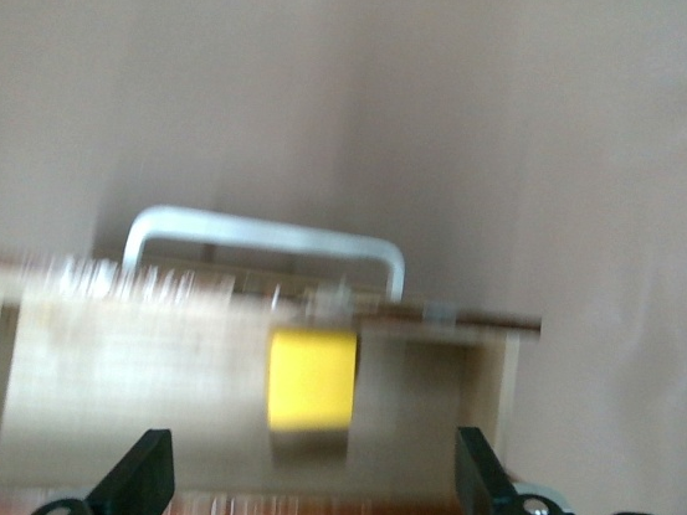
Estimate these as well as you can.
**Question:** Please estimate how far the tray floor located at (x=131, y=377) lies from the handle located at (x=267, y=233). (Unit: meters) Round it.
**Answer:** ~0.17 meters

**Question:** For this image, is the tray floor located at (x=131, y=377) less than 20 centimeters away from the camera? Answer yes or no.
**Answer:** No

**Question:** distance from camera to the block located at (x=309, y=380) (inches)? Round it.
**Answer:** ~12 inches

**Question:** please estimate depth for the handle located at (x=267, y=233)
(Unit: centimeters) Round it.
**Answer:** ~44 centimeters

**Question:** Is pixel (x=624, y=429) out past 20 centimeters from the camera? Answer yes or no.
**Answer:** Yes

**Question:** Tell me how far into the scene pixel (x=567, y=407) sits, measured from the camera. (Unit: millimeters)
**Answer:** ~511 millimeters

